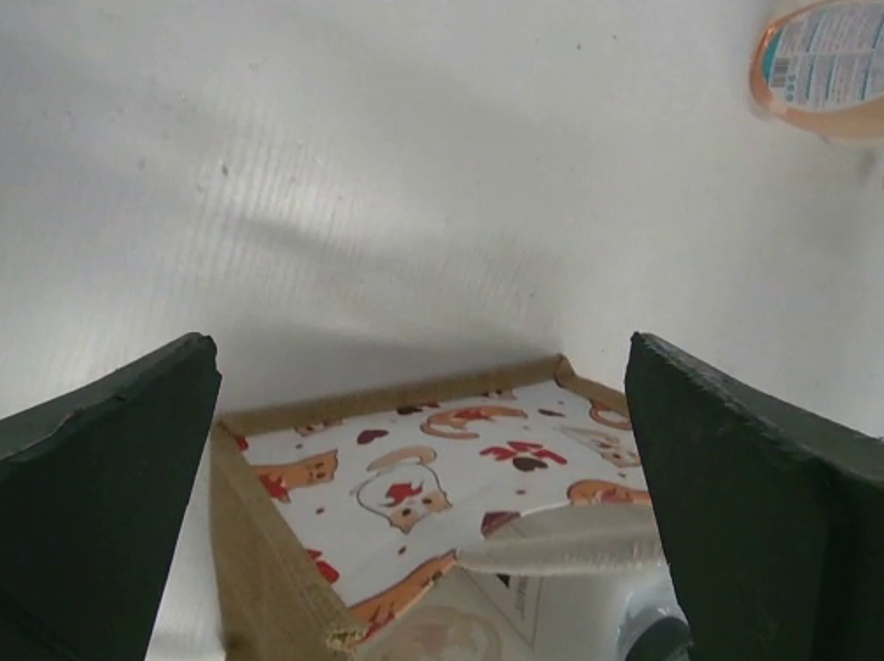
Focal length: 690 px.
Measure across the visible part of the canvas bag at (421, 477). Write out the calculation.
True span ≈ 13.7 cm
Endpoints: (405, 386), (450, 638)
Apparent span = sqrt((450 - 405)^2 + (638 - 386)^2) = 256 px
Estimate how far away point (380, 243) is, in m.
0.352
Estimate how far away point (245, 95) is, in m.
0.303
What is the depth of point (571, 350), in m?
0.434
